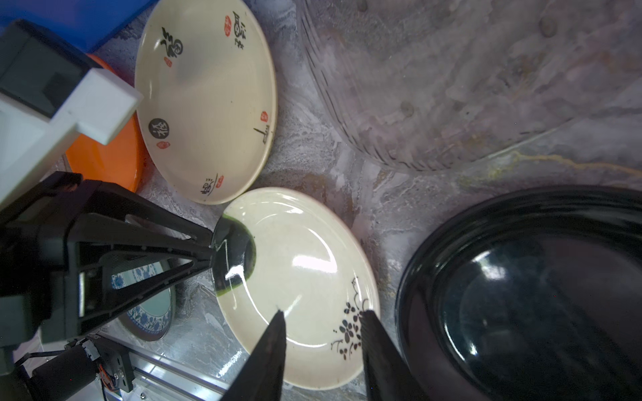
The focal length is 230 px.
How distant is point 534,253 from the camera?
11.9cm

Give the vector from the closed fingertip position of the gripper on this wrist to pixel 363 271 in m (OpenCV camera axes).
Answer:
(0.028, -0.004, 0.054)

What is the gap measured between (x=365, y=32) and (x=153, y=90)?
194mm

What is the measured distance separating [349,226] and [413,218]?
42 millimetres

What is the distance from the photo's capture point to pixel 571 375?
0.122 meters

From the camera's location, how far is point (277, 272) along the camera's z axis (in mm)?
195

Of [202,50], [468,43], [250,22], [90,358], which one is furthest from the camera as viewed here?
[90,358]

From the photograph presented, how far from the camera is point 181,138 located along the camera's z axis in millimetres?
210

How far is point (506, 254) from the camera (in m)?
0.124

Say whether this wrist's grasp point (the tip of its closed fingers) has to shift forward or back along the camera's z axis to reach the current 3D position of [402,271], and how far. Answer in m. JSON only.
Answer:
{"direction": "forward", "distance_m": 0.058}

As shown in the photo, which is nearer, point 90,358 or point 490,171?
point 490,171

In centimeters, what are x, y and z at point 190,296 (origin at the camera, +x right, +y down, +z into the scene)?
(-14.9, 10.7, 25.5)

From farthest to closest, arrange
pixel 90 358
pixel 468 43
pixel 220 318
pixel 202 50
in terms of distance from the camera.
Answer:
pixel 90 358 > pixel 220 318 > pixel 202 50 > pixel 468 43

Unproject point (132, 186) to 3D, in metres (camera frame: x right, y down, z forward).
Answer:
(-0.197, -0.008, 0.234)

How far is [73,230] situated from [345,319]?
6.79 inches

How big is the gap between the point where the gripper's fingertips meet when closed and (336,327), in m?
0.097

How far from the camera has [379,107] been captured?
13.9 centimetres

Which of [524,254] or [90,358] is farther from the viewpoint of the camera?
[90,358]

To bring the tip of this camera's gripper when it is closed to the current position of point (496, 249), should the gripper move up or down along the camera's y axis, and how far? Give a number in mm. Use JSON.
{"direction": "up", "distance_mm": 22}

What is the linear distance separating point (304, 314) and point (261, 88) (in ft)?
0.563

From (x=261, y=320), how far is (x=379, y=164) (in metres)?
0.169

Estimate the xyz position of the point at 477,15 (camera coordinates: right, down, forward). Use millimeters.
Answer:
(78, -85, 113)

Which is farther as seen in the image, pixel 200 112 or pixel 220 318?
pixel 220 318

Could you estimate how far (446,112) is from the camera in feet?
0.413

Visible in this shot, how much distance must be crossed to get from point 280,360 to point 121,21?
299 mm

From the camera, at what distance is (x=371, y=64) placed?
13.7 cm

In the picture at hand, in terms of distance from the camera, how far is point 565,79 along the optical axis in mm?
105
